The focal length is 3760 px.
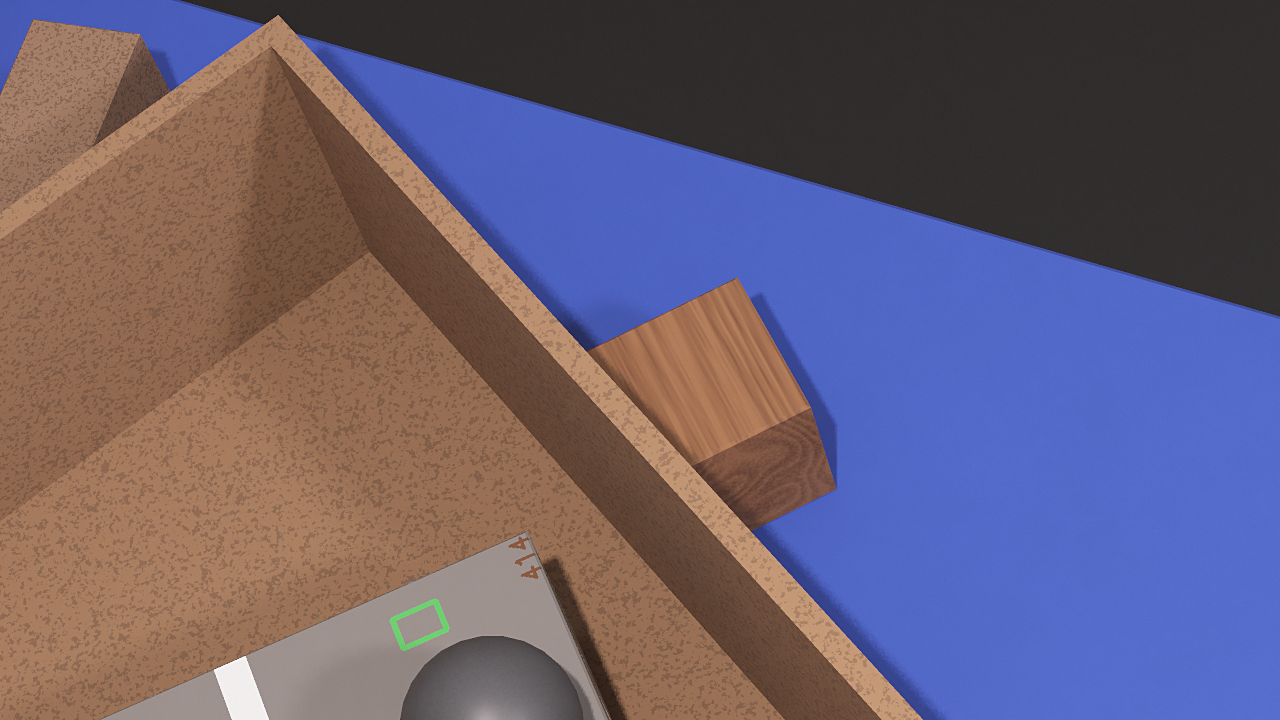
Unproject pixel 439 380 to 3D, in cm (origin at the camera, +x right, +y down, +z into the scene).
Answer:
(-6.4, 0.7, 119.7)

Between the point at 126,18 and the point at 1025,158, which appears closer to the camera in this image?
the point at 126,18

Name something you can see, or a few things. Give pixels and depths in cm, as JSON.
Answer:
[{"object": "block", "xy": [724, 402], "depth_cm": 111.4}]

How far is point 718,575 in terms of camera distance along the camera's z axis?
105.0 cm

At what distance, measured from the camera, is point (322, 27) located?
2.114 m

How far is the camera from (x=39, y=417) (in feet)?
3.869

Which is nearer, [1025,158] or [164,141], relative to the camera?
[164,141]

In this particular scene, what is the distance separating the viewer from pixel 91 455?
3.964 feet

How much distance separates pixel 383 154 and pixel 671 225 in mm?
143

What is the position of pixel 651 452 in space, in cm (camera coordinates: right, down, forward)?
(0.3, 2.5, 103.1)

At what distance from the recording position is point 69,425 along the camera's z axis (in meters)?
1.191

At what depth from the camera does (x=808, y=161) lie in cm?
200.4

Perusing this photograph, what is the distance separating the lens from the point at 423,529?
1.170 meters

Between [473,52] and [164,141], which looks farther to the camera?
[473,52]

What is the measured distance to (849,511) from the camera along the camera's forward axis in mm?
1148

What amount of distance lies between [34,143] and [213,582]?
0.149 metres

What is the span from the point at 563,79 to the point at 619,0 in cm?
5.8

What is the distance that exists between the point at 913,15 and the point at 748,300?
93.1 centimetres
